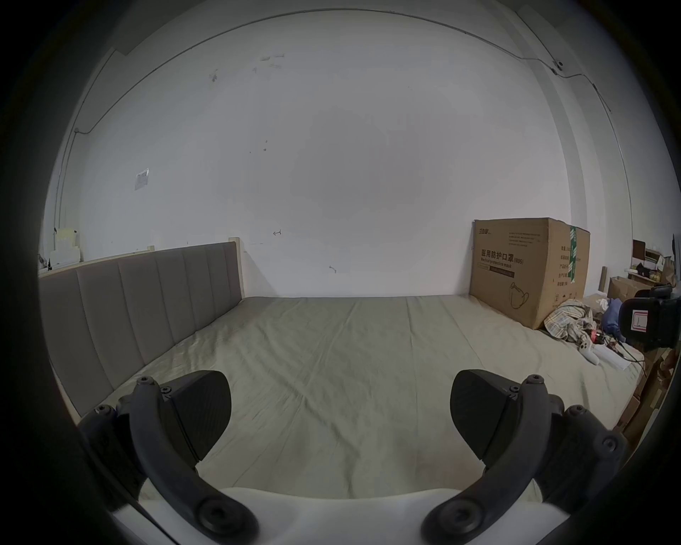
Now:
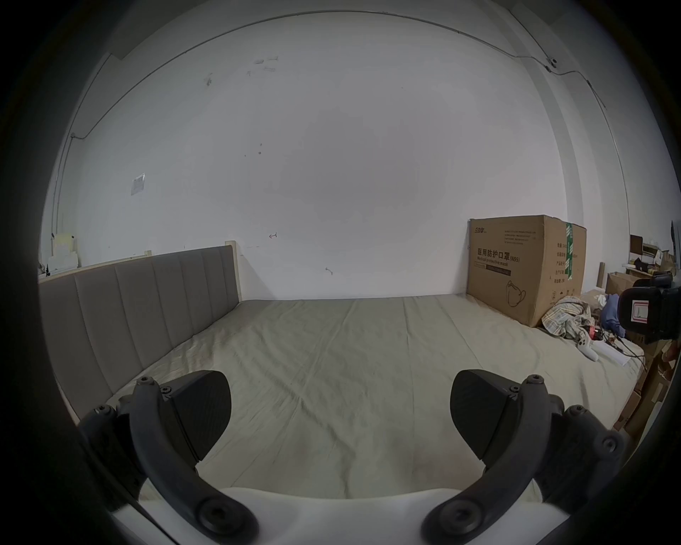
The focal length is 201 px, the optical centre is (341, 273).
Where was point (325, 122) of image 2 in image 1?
[330, 120]
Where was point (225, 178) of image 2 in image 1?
[229, 174]
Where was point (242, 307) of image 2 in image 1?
[245, 304]
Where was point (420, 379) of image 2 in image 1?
[424, 378]
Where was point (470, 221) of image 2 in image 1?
[475, 222]
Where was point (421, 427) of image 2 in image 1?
[424, 427]
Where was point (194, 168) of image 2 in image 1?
[198, 163]
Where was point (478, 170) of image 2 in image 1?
[483, 171]
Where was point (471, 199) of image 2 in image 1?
[475, 200]
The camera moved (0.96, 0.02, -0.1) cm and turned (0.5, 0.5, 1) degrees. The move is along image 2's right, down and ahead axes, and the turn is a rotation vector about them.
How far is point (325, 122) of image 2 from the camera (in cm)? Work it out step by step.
In image 1: (330, 120)
Lens distortion: too large to triangulate
Depth ≈ 99.9 cm
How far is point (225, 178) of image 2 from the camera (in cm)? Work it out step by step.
In image 1: (229, 174)
Lens distortion: too large to triangulate
Depth ≈ 106.2 cm
